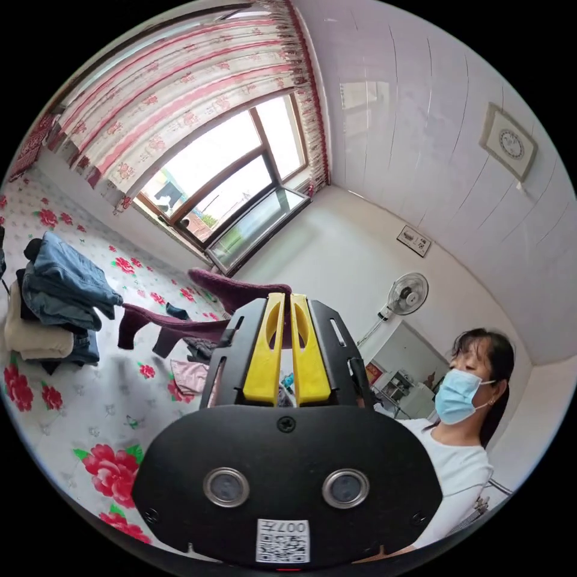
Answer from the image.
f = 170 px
* **sensor-to-point (x=359, y=219) distance:** 2.47 meters
* **sensor-to-point (x=324, y=166) distance:** 2.47 meters
* **sensor-to-point (x=359, y=157) distance:** 1.97 meters
* **sensor-to-point (x=311, y=142) distance:** 1.95 meters
* **sensor-to-point (x=364, y=306) distance:** 2.05 meters
* **sensor-to-point (x=364, y=189) distance:** 2.43 meters
* **point (x=223, y=224) distance from viewpoint:** 2.33 meters
